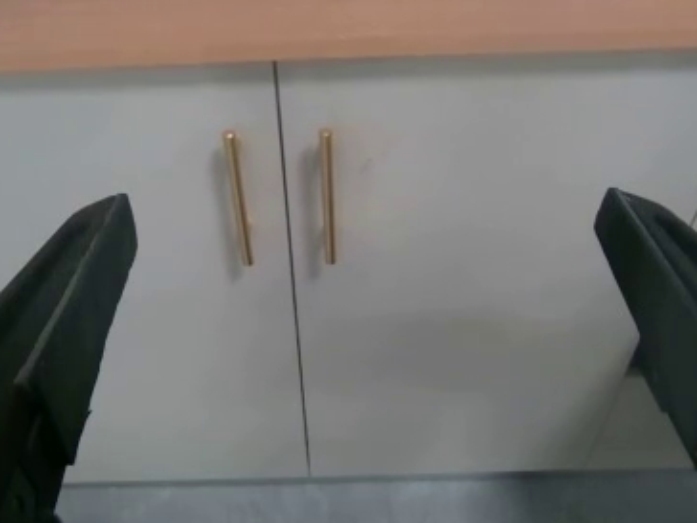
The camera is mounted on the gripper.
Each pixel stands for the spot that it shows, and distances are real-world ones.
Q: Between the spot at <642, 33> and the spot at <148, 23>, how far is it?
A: 15.3 inches
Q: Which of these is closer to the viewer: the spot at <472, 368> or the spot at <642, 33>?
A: the spot at <642, 33>
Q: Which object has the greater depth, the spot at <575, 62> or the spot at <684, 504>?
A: the spot at <684, 504>
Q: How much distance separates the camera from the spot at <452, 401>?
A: 32.6 inches
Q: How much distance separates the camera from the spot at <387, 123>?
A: 21.1 inches
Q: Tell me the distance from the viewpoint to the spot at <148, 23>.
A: 19.6 inches
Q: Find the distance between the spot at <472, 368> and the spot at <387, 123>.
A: 14.5 inches
